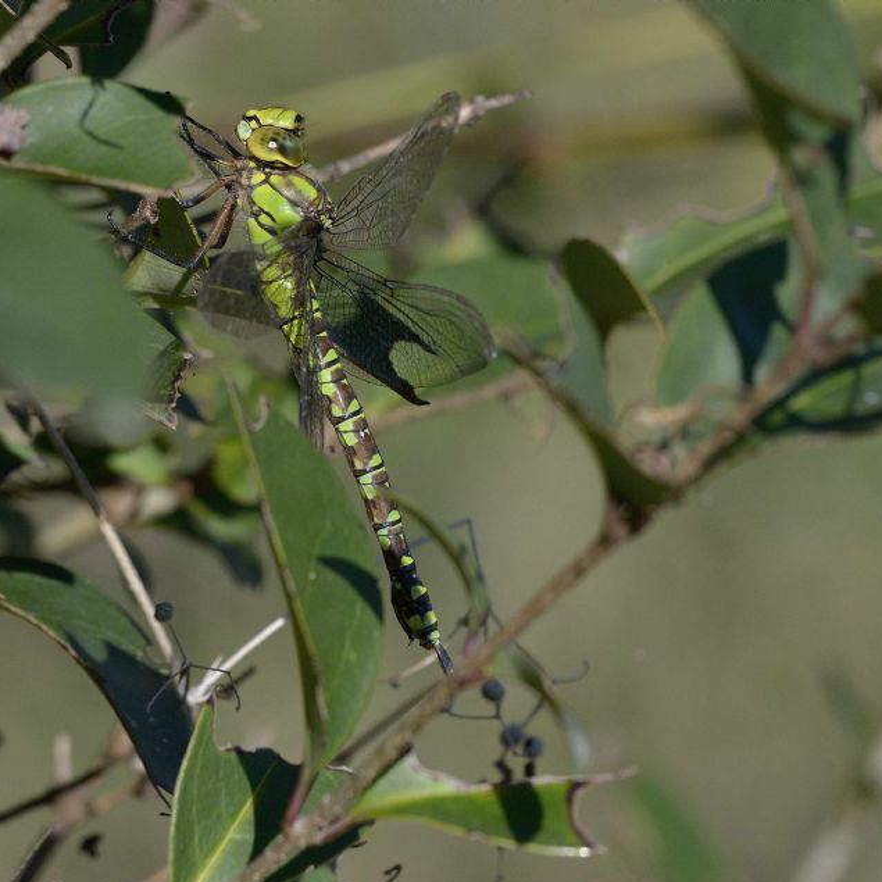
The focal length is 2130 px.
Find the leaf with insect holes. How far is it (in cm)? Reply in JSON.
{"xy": [81, 641], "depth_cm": 22.9}
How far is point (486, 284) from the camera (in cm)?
30.3
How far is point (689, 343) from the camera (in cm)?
27.0
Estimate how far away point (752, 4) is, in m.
0.223
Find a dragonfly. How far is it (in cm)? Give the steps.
Position in the image: (340, 297)
Edge pixels: (277, 110), (452, 668)
Apparent size = sqrt((452 - 277)**2 + (668 - 110)**2) = 585 px
Actual size ~ 8.2 cm
Distance = focal length * actual size / apparent size = 2130 * 8.2 / 585 = 29.9 cm
